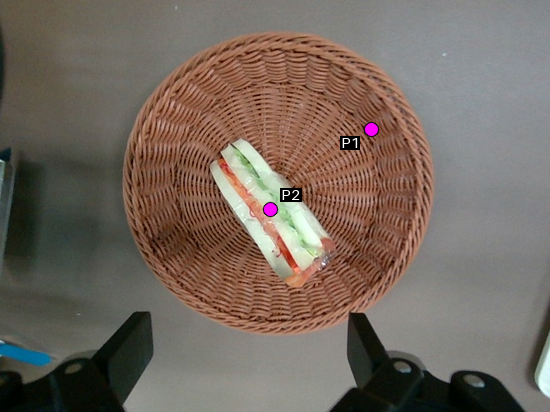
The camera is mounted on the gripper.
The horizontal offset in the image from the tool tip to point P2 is 8 millimetres right.
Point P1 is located 234 millimetres from the end effector's fingertips.
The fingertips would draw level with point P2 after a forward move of 122 millimetres.
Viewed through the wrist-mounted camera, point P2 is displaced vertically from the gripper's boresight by 33 millimetres up.
